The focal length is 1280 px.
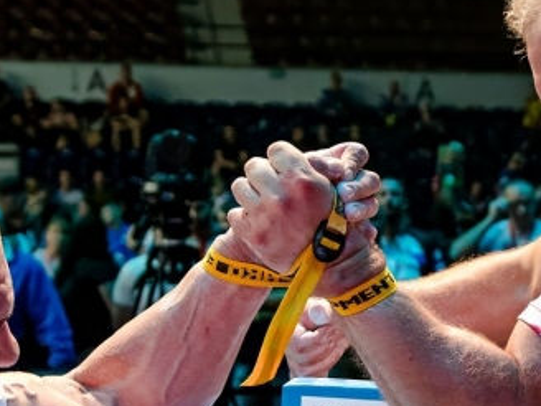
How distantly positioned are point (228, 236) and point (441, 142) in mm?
10505

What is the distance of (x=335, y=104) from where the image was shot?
13.1m

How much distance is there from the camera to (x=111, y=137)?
1228 cm

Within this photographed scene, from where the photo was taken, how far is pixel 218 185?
32.0 feet

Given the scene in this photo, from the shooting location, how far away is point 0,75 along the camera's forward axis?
13485 mm

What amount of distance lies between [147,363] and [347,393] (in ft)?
1.07

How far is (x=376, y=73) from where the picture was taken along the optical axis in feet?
45.9

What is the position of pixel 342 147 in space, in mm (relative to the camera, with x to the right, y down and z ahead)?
(104, -79, 1860)

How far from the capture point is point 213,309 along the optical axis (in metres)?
1.97

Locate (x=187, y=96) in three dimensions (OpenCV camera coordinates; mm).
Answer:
(-864, -1107, 13656)

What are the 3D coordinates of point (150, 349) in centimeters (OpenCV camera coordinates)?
(-18, 23, 199)

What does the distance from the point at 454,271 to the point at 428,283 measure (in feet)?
0.20

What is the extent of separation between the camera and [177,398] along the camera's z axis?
1.96 metres

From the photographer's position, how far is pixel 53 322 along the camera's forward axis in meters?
5.71

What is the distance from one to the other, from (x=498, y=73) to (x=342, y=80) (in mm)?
1834

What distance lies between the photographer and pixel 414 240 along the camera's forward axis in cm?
723

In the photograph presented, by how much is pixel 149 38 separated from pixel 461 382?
42.4 feet
